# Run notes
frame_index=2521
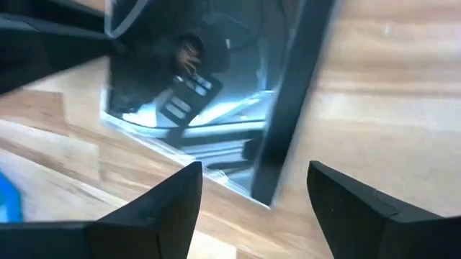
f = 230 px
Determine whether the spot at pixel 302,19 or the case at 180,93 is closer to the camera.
spot at pixel 302,19
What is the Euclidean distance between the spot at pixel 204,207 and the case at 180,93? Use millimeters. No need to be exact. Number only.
76
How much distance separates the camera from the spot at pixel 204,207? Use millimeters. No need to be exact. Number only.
155
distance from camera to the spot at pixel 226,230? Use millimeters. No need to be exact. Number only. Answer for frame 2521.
149
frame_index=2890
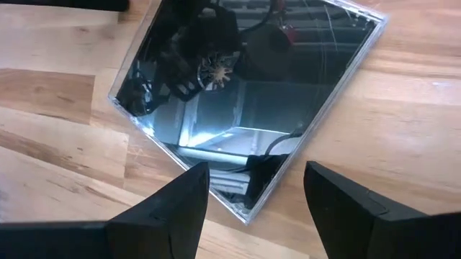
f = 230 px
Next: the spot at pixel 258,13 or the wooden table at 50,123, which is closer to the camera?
spot at pixel 258,13
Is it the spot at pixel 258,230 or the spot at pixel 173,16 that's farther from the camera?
spot at pixel 173,16
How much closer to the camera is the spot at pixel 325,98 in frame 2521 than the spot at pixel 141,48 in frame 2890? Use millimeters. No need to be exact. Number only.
75
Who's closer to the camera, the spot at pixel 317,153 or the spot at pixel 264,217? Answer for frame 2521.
spot at pixel 317,153
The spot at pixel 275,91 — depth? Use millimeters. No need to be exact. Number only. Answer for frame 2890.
135
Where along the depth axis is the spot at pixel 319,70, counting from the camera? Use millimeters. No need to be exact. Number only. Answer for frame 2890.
126
